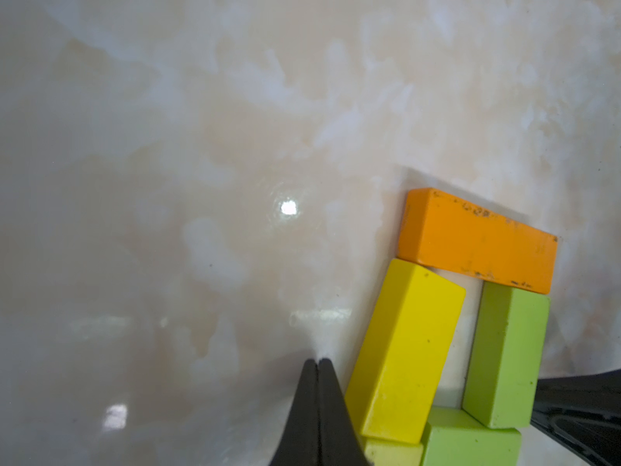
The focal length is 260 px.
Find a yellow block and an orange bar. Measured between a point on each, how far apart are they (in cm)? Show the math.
Yellow block: at (401, 358), depth ≈ 9.6 cm
Orange bar: at (456, 237), depth ≈ 10.6 cm
Difference across the image ≈ 4.8 cm
Depth difference = 10.6 - 9.6 = 1.0 cm
Distance = sqrt(difference across the image^2 + depth difference^2) = sqrt(4.8^2 + 1.0^2) = 4.9 cm
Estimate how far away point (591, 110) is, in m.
0.163
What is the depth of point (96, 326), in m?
0.075
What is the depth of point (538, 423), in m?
0.133
